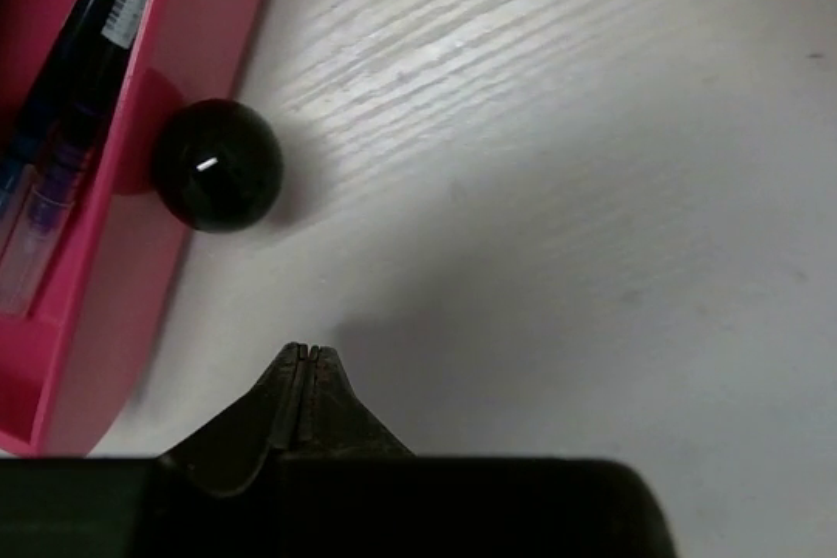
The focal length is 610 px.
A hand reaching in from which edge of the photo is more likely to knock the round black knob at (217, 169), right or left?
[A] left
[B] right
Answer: [A]
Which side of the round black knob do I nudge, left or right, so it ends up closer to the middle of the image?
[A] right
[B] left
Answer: [B]
